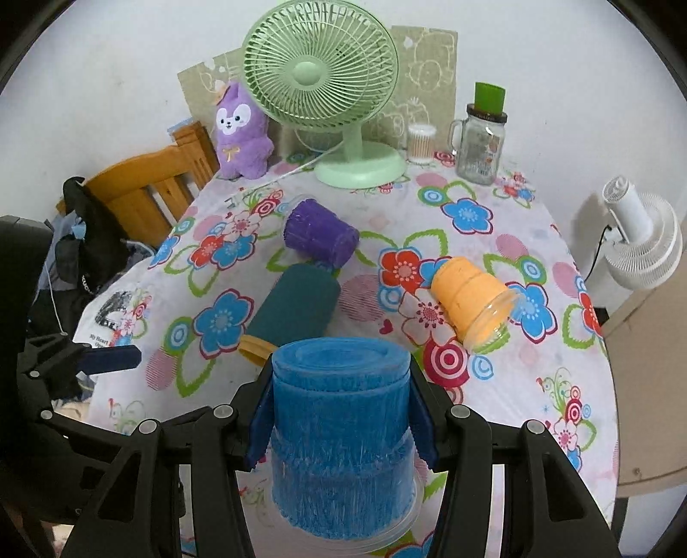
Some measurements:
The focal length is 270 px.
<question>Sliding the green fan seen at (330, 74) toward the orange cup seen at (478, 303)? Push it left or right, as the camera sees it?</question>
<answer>right</answer>
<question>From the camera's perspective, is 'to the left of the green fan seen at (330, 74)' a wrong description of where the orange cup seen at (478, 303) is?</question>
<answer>yes</answer>
